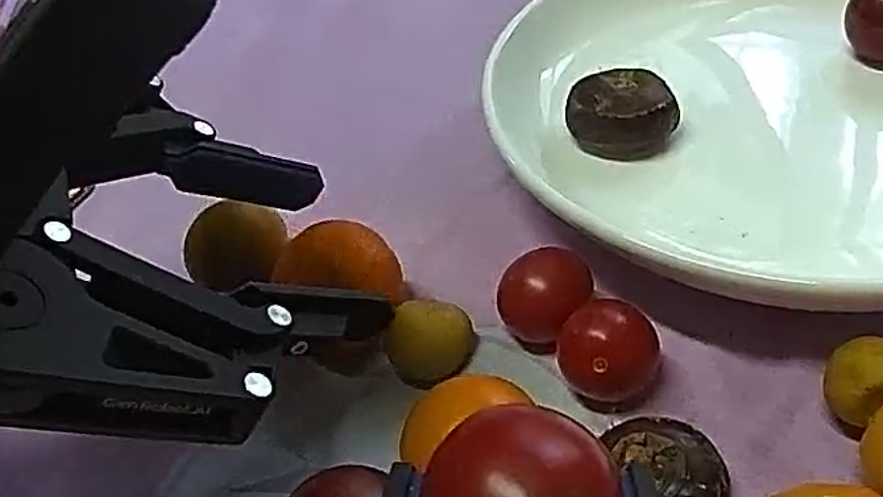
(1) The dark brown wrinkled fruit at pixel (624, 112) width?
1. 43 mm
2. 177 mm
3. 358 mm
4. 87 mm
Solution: 1. 43 mm
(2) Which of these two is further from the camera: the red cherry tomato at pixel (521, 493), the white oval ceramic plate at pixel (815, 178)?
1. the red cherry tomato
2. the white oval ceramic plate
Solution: 2. the white oval ceramic plate
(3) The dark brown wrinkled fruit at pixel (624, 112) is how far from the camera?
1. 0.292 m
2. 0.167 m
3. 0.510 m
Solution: 1. 0.292 m
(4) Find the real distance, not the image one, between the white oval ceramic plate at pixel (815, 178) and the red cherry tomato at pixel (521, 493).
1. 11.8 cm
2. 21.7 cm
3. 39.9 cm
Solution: 2. 21.7 cm
